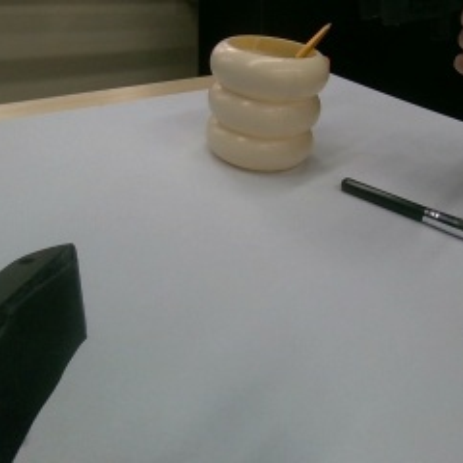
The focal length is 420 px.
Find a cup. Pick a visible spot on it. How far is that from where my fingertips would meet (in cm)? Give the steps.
Where the fingertips would meet: pixel (272, 259), depth ~ 11.4 cm
Cup: pixel (269, 103), depth ~ 34.3 cm
Ahead = object depth - fingertip depth = 34.3 - 11.4 = 22.9 cm
Right of the fingertips ~ 1.7 cm
Down from the fingertips ~ -11.3 cm
Distance = sqrt(ahead**2 + right**2 + down**2) = sqrt(22.9**2 + 1.7**2 + (-11.3)**2) = 25.6 cm
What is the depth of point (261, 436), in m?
0.180
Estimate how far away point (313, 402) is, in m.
0.197
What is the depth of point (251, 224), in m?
0.310
